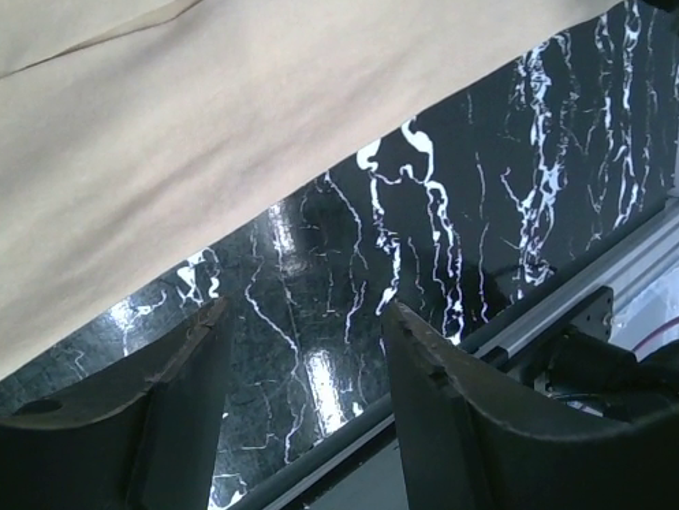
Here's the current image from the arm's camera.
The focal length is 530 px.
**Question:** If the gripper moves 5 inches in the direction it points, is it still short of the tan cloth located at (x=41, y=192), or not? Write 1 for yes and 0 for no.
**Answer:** 0

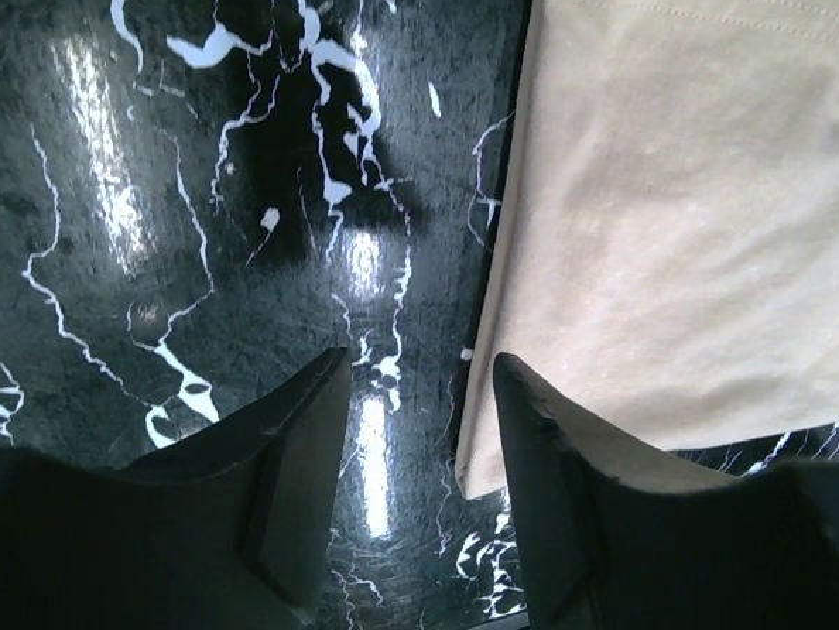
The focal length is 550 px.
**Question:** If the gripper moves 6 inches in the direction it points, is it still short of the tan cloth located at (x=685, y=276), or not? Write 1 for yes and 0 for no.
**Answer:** 0

